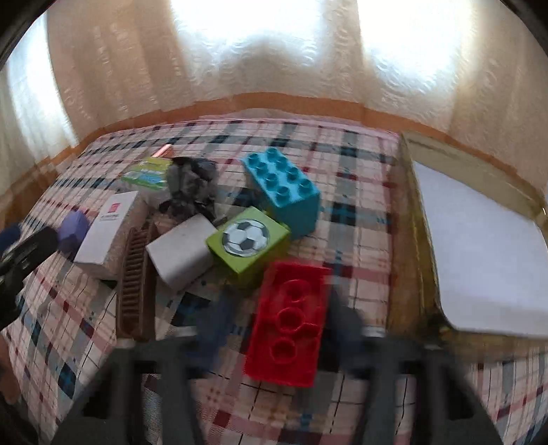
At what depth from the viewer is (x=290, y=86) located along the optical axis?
0.28m

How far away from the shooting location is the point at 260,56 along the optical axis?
0.27m

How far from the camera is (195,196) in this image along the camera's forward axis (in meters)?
0.14

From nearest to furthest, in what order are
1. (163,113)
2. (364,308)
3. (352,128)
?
(364,308) < (352,128) < (163,113)

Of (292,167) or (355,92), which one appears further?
(355,92)

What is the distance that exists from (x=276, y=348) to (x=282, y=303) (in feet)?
0.07

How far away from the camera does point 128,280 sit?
122 mm

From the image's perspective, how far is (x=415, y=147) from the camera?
184mm

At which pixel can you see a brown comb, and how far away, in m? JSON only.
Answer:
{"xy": [136, 280], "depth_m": 0.122}

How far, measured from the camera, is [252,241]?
4.62 inches

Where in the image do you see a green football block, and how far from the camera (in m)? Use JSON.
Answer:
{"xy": [249, 240], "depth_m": 0.118}

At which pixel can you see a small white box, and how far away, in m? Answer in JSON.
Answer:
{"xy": [182, 250], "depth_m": 0.128}

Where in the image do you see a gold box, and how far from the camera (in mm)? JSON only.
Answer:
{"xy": [420, 238], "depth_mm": 92}

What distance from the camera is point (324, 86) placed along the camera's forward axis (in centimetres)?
26.2

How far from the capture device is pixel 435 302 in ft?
0.21

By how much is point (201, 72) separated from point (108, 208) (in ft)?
0.85

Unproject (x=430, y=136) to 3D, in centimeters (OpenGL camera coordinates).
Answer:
(24.3, 14.0, -25.4)

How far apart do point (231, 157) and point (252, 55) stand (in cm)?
19.4

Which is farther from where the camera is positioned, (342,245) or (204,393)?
(342,245)

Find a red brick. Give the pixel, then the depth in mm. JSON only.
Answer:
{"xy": [289, 322], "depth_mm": 93}

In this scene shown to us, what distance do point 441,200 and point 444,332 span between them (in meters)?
0.16

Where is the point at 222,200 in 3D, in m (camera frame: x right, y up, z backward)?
(-0.046, 0.020, -0.190)

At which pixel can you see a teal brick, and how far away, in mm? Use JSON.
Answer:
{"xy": [282, 187], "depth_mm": 134}
